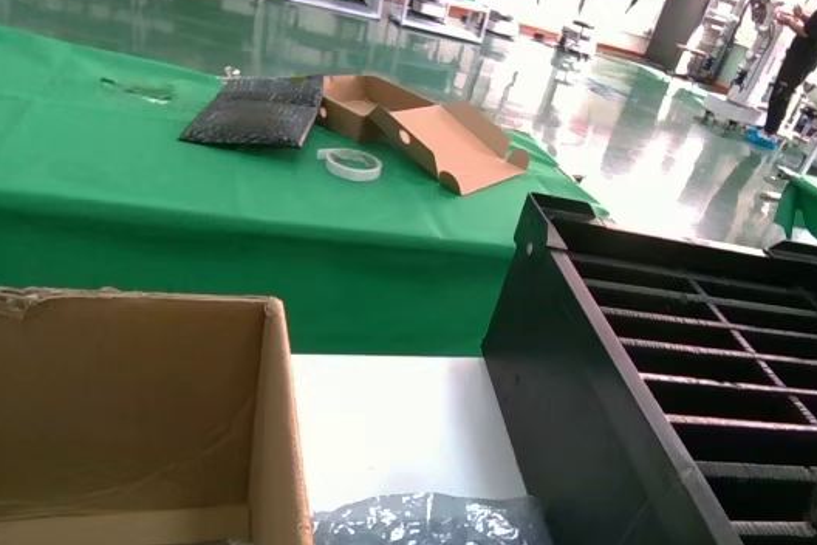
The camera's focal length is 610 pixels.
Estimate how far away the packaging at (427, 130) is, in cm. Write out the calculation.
True size ≈ 40.6 cm
Edges: (325, 79), (516, 175)
Size in pixels = √((516 − 325)² + (175 − 79)²) = 214 px
Depth = focal length × true size / size in pixels = 610 × 40.6 / 214 = 115.7 cm
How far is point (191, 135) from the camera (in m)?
0.874
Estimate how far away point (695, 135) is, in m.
5.754
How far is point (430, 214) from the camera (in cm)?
88.3
